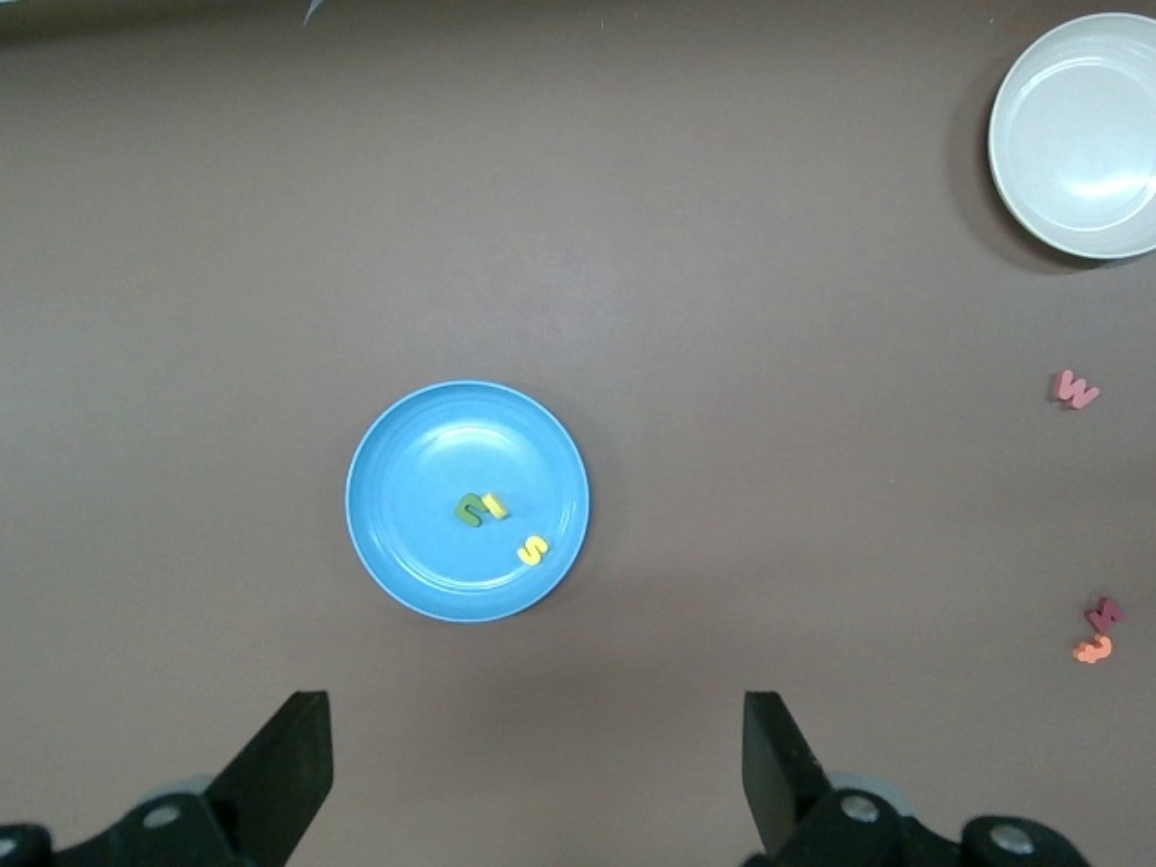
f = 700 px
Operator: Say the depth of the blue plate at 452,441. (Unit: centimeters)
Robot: 58.5 centimeters
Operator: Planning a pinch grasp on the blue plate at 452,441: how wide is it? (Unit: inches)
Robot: 7.7 inches
